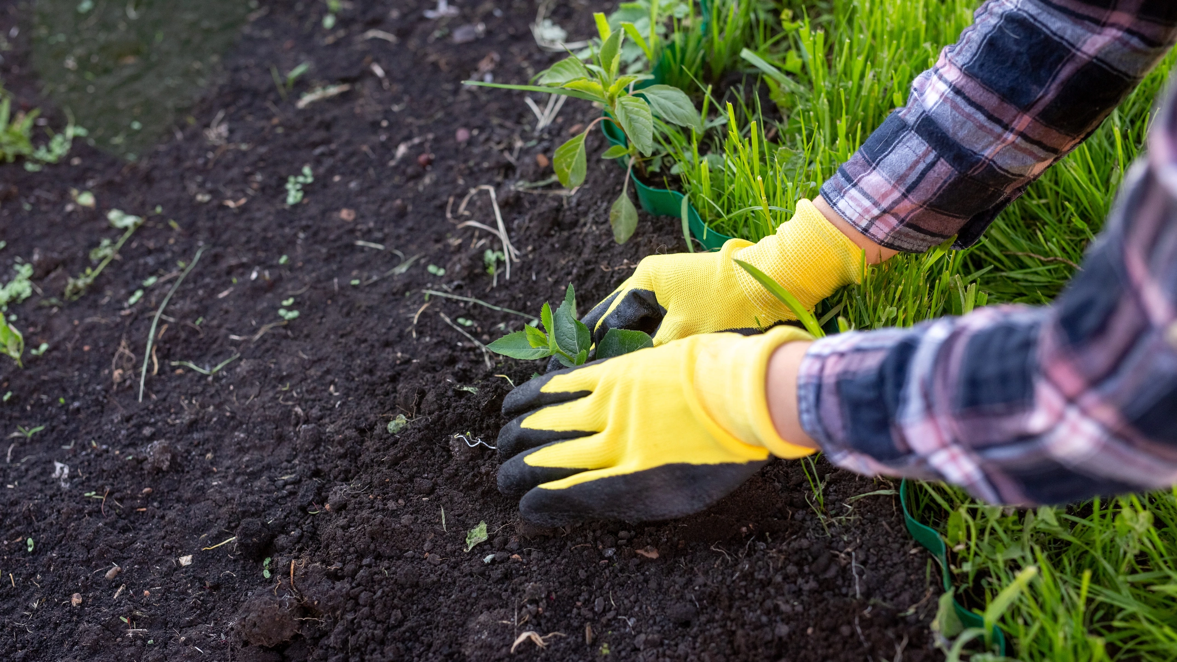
What is the Euclidean distance between the young plant in soil at (616, 107) and the yellow gardening glove at (644, 430)? (Unit: inches) Answer in JSON. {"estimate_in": 10.2}
I'm curious how wide the young plant in soil at (616, 107) is. (Unit: inches) Answer in JSON. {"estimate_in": 6.5}
Tell me which of the young plant in soil at (616, 107) and the yellow gardening glove at (644, 430) is more distant from the lens. Answer in JSON. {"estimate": "young plant in soil"}
gripper aperture needed for the yellow gardening glove at (644, 430)? (Unit: inches) Answer in JSON. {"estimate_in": 4.0}
Can you estimate how wide the yellow glove cuff at (744, 388) actually is? (Unit: inches) Answer in JSON. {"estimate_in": 2.8}
